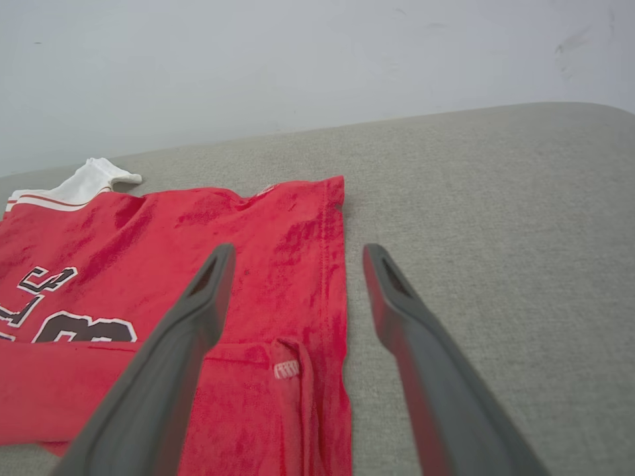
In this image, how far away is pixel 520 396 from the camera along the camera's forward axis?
16.4 cm

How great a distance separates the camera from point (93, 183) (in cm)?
36.1

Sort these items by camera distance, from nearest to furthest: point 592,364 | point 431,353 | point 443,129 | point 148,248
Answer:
point 431,353 < point 592,364 < point 148,248 < point 443,129

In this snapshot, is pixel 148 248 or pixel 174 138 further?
pixel 174 138

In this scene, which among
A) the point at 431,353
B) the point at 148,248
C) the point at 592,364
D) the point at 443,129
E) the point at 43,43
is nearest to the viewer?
the point at 431,353

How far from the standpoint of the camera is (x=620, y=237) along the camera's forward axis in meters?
0.226

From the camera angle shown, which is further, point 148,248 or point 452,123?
point 452,123

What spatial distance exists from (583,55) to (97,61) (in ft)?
2.603

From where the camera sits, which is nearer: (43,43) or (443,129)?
(443,129)

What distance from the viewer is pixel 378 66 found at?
0.524 meters

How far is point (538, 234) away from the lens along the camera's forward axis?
23.5 cm

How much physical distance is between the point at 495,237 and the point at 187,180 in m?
0.305

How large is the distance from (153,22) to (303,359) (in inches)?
22.62

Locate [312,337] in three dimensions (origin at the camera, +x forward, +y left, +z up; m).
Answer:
(0.187, 0.003, -0.058)

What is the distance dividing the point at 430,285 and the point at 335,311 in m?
0.065

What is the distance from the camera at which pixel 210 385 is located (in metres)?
0.177

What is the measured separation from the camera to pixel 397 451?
0.153 metres

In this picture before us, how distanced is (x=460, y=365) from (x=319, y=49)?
55.0 centimetres

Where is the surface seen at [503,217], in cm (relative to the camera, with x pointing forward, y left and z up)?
(24.9, -13.8, 1.6)

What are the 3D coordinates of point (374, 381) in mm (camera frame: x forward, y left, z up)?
(175, -30, -76)

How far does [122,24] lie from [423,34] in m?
0.477

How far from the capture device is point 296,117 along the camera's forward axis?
58.2 centimetres

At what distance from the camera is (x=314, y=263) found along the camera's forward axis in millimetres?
228
